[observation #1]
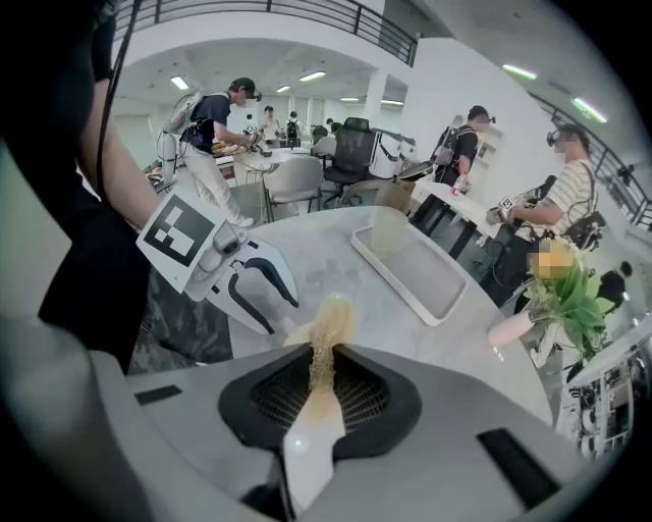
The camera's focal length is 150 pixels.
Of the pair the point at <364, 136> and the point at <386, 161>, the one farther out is the point at <386, 161>.
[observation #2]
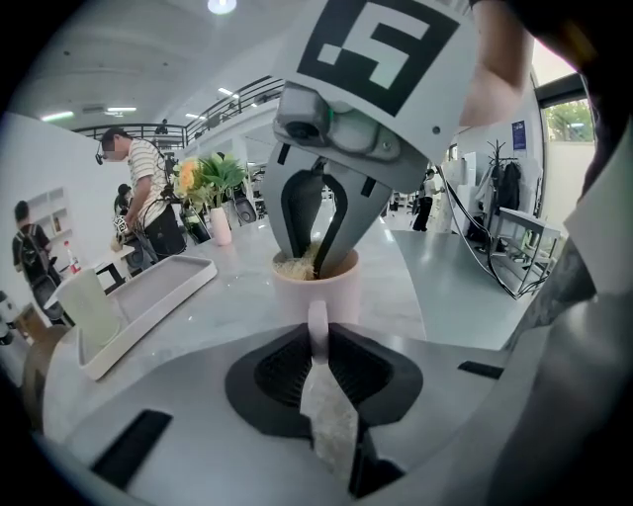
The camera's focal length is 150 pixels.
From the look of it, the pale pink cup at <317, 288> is 0.3 feet from the camera.
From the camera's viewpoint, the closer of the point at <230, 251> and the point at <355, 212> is the point at <355, 212>.
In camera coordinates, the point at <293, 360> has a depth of 0.2 feet.
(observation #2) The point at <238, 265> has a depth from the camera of 1.1 feet.
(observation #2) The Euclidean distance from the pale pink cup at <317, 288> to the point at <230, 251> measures 1.3 feet.
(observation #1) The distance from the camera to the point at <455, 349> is 0.8 feet.
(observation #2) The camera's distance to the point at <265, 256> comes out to 1.2 feet.
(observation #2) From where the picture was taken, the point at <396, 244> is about 1.2 feet away.
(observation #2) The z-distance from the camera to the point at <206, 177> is 1.1 feet.
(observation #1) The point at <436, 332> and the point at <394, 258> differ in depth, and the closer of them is the point at <436, 332>.
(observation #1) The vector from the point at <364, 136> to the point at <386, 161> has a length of 3.1 feet.
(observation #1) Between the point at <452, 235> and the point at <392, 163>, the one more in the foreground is the point at <452, 235>.
